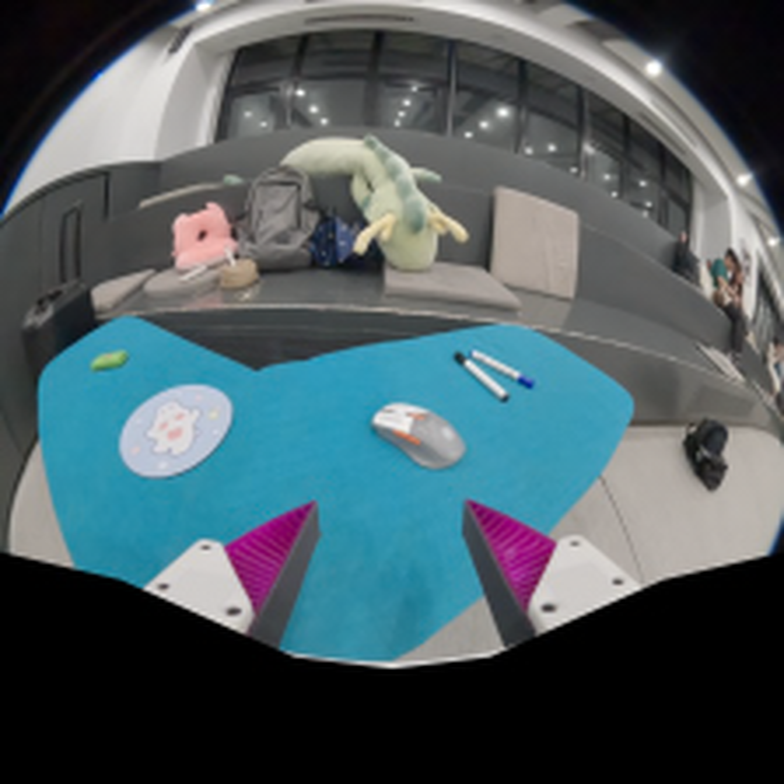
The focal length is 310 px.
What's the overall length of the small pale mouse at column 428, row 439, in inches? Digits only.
4.5

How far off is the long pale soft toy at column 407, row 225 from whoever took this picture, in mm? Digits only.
900

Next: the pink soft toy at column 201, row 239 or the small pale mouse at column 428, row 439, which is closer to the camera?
small pale mouse

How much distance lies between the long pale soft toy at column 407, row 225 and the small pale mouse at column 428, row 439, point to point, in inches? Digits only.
31.6

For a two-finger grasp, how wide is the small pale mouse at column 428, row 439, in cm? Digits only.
5.7

